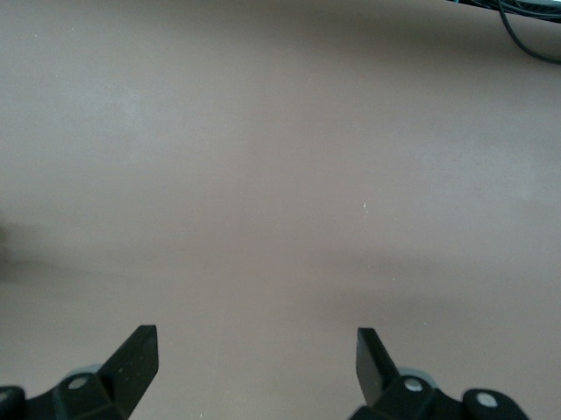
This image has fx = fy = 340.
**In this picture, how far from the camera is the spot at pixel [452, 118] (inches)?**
Roughly 21.9 in from the viewpoint.

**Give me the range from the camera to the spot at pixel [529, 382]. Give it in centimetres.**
That's 61.1 cm.

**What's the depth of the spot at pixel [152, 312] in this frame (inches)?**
About 22.6 in from the camera.

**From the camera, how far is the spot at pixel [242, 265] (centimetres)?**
Around 57.1 cm.

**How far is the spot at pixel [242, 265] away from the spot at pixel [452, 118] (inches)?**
Looks like 16.8 in.

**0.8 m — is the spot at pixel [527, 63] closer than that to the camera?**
Yes.

